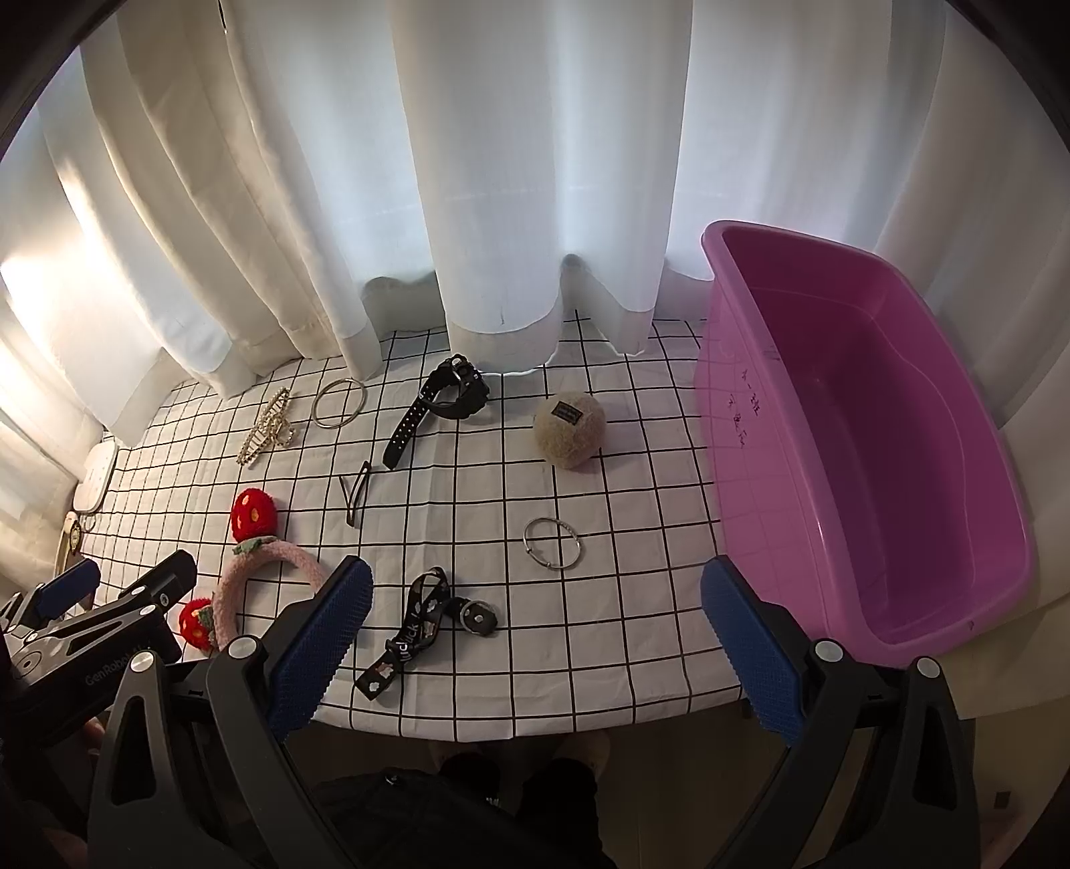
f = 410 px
Is the black patterned strap or is the black hair clip the farther one from the camera?
A) the black patterned strap
B) the black hair clip
Answer: B
depth from camera for the beige fuzzy ball
A) 25.3 inches
B) 14.5 inches
Answer: B
What gripper opening do I need for the beige fuzzy ball?
A) 1.5 inches
B) 0.8 inches
C) 2.8 inches
Answer: C
i need the depth for the pink tub
A) 14.1 inches
B) 7.1 inches
Answer: A
